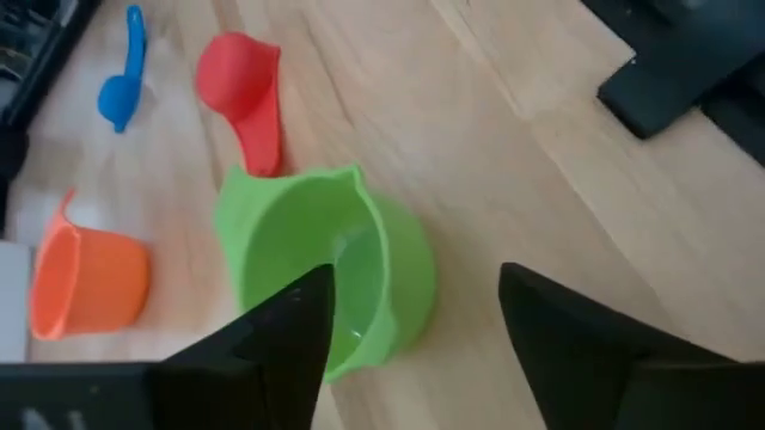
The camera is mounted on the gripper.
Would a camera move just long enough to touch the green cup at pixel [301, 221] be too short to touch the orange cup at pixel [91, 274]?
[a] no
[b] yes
b
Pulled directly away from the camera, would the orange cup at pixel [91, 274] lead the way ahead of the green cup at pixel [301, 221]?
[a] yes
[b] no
a
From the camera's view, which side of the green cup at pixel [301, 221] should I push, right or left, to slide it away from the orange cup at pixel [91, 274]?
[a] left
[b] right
a
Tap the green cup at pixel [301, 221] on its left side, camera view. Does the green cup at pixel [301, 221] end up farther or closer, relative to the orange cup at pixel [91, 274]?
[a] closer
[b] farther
b
